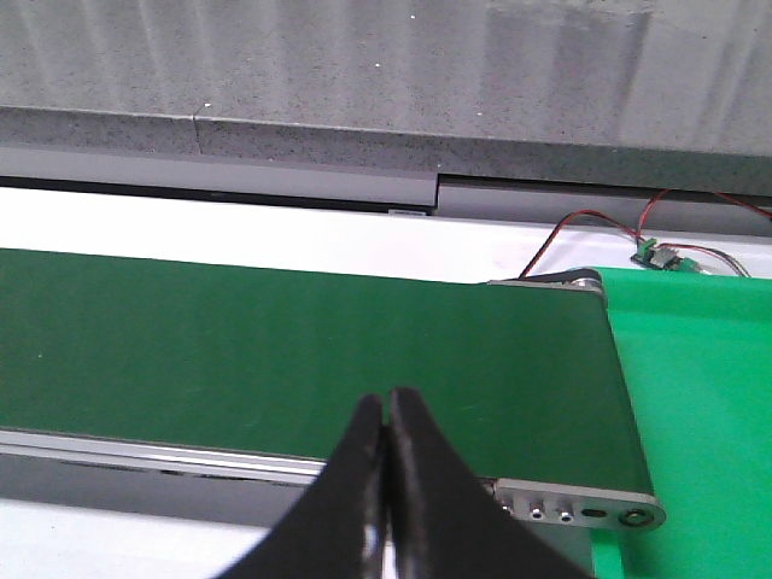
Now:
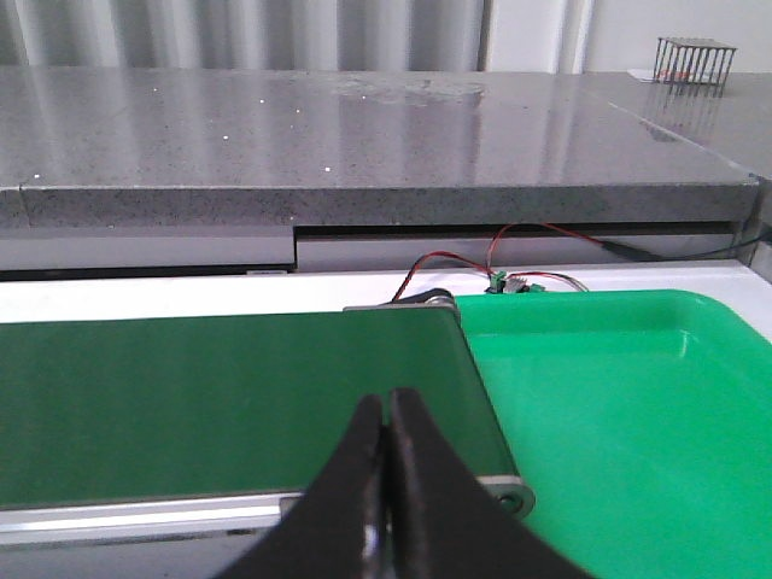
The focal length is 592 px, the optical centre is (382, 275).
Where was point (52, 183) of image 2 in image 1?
[221, 115]
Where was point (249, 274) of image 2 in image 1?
[390, 213]
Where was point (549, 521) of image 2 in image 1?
[671, 519]
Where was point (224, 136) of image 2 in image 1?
[377, 64]
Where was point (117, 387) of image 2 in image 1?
[286, 339]
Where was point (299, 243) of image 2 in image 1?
[442, 187]
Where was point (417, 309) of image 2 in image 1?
[564, 291]
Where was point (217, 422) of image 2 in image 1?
[372, 388]
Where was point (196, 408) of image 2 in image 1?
[353, 370]
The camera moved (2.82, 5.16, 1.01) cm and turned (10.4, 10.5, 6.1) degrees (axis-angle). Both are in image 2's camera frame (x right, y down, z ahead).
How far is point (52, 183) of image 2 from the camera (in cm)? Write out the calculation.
Match in image 1: (221, 115)
Lens distortion: small
Without the rotation = (221, 115) rotated by (-10.4, -10.5, -6.1) degrees = (92, 243)
Disparity in y = 243 - 183 = 60 px
Pixels from centre = 243 - 275 = -32 px
Depth = (focal length · move down - pixels from centre · move ahead) / disparity = (592 · 5.16 - (-32) · 1.01) / 60 = (3054.72 - (-32.32)) / 60 = 3087.04 / 60 = 51.5 cm
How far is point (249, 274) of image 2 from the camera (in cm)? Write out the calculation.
Match in image 1: (390, 213)
Lens distortion: small
Without the rotation = (390, 213) rotated by (-10.4, -10.5, -6.1) degrees = (280, 326)
Disparity in y = 326 - 274 = 52 px
Pixels from centre = 326 - 275 = 51 px
Depth = (focal length · move down - pixels from centre · move ahead) / disparity = (592 · 5.16 - 51 · 1.01) / 52 = (3054.72 - 51.51) / 52 = 3003.21 / 52 = 57.8 cm
